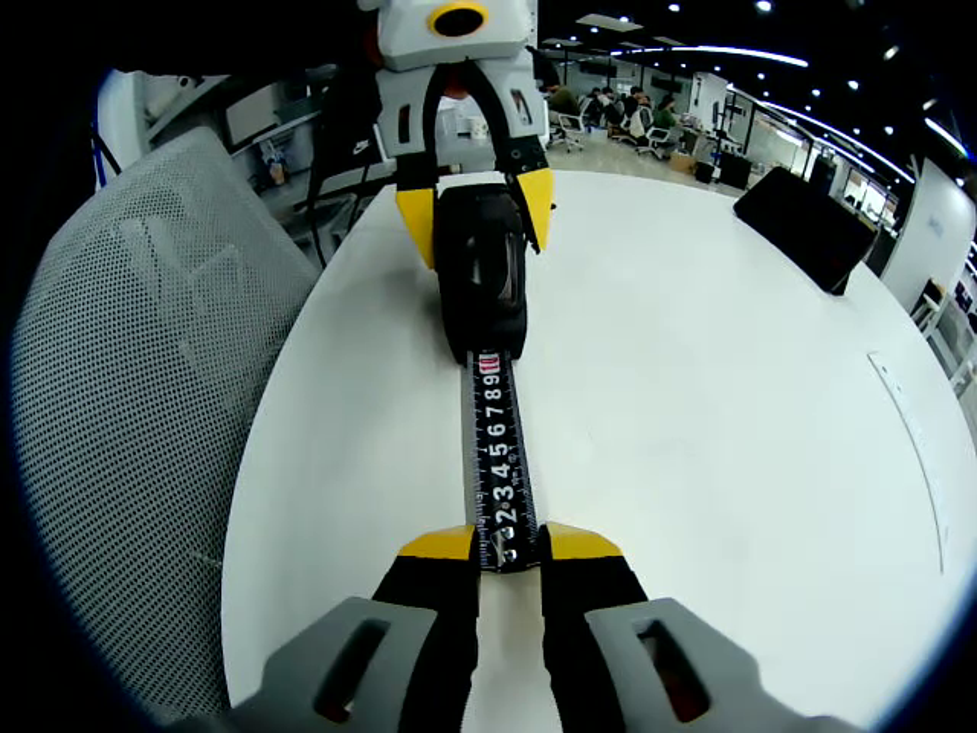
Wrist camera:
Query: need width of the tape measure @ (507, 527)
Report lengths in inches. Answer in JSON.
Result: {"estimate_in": 0.8}
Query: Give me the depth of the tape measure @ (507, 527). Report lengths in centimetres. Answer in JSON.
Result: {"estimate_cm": 11.1}
